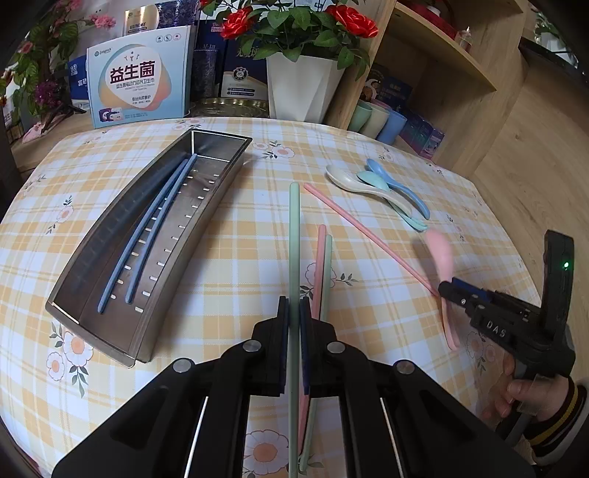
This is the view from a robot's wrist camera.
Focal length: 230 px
Need depth of the point at (140, 235) from the camera. In m, please. Format: JSON
Answer: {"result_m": 0.193}
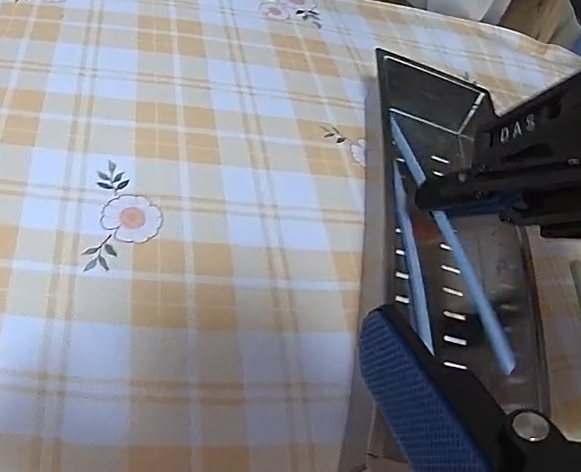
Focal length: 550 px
Need depth of the point at (497, 16) from the camera. In m, please. Format: JSON
Answer: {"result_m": 0.573}
